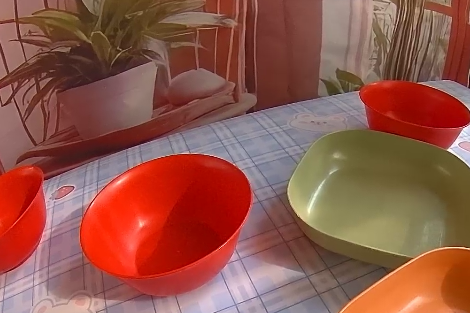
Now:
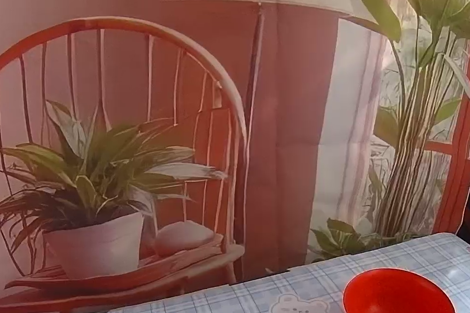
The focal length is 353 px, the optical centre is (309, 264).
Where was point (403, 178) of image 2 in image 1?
[406, 34]
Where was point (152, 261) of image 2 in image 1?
[166, 111]
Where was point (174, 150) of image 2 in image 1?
[186, 1]
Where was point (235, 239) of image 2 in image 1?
[247, 87]
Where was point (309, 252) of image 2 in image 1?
hidden
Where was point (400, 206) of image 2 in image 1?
[405, 61]
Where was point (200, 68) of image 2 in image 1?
out of view
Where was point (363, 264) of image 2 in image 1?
hidden
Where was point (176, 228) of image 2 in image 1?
[189, 77]
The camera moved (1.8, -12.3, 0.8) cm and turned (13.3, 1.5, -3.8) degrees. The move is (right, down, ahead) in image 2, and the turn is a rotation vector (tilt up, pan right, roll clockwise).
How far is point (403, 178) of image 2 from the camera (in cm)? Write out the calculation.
Same point in image 1: (406, 34)
Lens distortion: too large to triangulate
Estimated depth ≈ 60.7 cm
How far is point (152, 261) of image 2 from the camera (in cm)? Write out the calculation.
Same point in image 1: (166, 111)
Lens distortion: too large to triangulate
Estimated depth ≈ 46.9 cm
